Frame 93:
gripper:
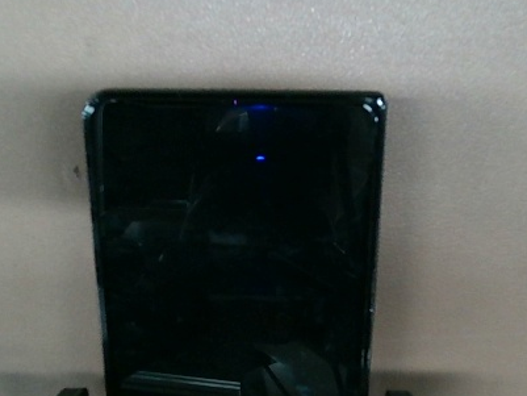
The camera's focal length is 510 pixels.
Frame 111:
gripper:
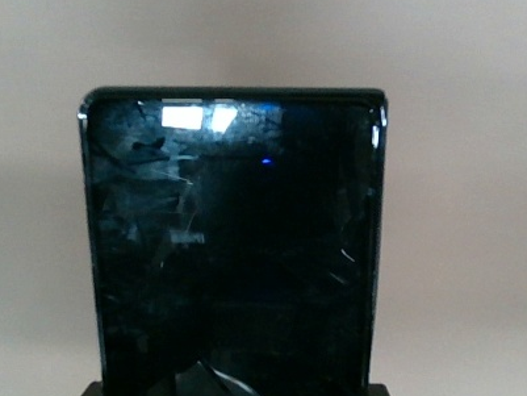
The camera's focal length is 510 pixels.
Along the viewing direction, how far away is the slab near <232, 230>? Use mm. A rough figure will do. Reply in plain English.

I'd estimate 121 mm.

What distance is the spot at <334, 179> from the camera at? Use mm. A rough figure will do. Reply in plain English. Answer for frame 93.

119 mm.

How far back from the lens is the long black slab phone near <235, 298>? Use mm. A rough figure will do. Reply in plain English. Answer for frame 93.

127 mm or so.

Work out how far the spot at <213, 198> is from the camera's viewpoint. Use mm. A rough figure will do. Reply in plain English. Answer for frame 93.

Around 121 mm.

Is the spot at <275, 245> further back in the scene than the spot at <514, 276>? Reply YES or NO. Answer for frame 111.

NO.

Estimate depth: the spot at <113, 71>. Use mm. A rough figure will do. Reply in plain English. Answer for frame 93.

Depth: 122 mm.

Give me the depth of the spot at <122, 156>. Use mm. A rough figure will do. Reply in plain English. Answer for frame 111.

It's 118 mm away.

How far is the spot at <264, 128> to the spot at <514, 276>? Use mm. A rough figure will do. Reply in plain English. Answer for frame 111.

My estimate is 279 mm.

